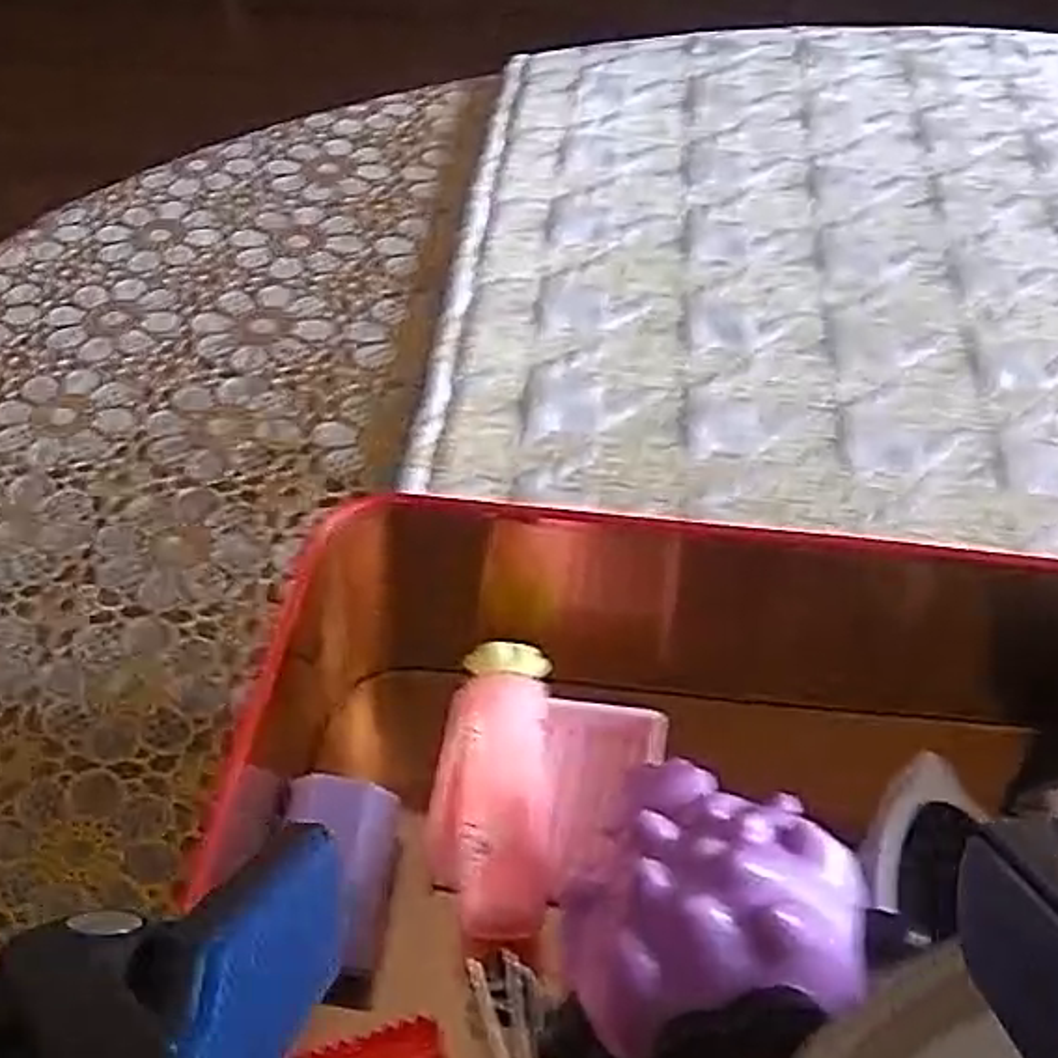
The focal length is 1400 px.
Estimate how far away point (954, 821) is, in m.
0.260
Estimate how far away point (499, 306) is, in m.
0.406
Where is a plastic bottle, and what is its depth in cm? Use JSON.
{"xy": [487, 784], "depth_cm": 25.8}
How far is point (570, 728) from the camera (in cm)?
27.4
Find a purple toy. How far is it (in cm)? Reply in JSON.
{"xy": [717, 902], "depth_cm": 21.3}
